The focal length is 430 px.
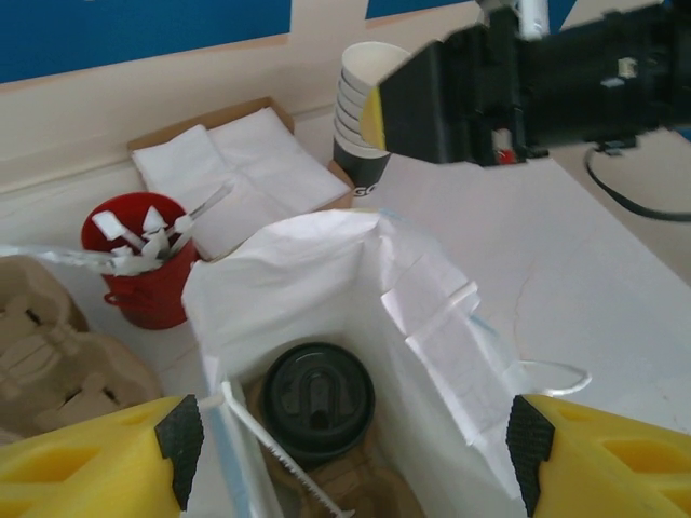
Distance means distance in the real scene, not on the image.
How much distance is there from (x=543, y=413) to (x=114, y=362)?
0.35 m

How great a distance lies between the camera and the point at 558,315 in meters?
0.54

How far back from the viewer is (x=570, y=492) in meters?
0.07

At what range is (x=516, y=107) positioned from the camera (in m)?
0.19

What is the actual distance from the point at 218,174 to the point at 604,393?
0.53m

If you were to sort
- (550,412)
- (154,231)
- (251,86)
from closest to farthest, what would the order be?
1. (550,412)
2. (154,231)
3. (251,86)

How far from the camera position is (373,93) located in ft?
0.75

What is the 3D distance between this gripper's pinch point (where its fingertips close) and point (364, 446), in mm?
321

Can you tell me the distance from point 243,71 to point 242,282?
446 mm

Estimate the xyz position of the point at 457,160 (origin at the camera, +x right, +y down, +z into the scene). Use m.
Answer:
(0.057, -0.050, 0.216)

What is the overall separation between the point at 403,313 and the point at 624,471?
0.20 m

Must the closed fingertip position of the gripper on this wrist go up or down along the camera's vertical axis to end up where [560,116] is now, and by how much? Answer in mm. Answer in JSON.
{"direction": "up", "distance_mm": 101}

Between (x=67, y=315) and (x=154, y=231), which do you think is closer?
(x=154, y=231)

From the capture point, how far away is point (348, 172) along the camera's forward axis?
546 millimetres

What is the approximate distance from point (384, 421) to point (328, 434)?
0.09 meters

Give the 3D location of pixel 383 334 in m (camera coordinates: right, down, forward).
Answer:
(0.027, 0.054, 0.305)

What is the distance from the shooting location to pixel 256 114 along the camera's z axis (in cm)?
59.8

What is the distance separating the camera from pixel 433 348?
0.24 meters

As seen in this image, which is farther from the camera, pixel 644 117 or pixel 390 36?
pixel 390 36

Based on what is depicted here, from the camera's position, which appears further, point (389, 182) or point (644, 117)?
point (389, 182)

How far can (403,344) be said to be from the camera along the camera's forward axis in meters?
0.27

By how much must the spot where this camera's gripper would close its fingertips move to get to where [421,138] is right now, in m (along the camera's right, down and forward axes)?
(0.037, -0.096, 0.124)

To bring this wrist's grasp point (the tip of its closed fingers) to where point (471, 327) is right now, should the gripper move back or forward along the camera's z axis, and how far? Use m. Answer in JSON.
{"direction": "forward", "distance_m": 0.129}

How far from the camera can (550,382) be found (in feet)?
1.60

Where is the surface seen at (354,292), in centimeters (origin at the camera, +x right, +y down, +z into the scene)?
(0.7, 2.7, 32.8)

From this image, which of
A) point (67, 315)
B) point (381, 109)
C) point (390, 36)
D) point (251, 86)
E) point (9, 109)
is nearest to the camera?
point (381, 109)

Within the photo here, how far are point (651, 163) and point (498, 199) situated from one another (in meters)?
0.24
